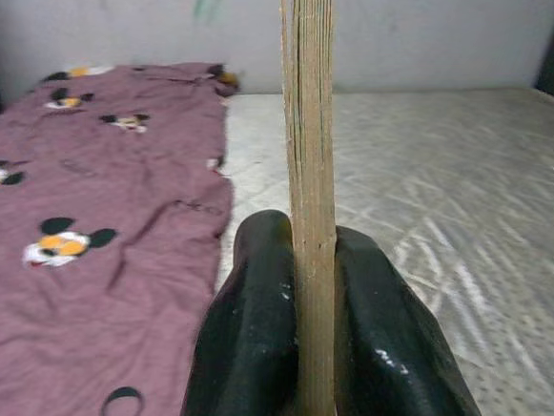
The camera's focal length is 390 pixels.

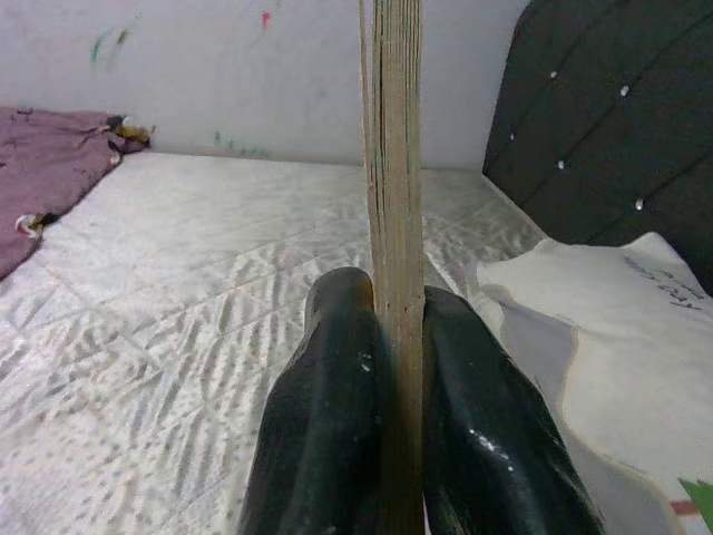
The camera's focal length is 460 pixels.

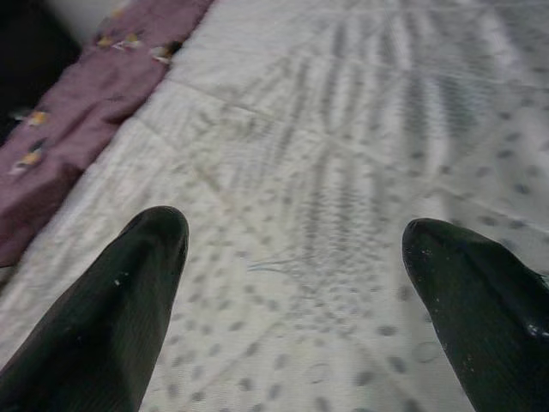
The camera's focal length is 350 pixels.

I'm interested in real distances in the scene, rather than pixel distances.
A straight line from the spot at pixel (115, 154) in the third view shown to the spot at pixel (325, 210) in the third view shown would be 412 millimeters long.
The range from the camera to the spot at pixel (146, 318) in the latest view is 72 millimeters.
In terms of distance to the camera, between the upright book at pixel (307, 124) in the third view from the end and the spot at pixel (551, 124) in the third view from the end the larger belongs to the spot at pixel (551, 124) in the third view from the end.
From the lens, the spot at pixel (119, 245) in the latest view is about 75 millimeters away.
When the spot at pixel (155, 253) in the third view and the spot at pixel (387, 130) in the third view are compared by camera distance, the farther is the spot at pixel (387, 130) in the third view.
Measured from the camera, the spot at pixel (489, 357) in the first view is 470 millimeters away.
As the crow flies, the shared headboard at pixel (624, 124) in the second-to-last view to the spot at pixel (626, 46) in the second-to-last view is 150 millimeters.
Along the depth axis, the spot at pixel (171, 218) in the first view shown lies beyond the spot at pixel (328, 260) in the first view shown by 599 millimeters.
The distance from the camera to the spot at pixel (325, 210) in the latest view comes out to 238 millimeters.
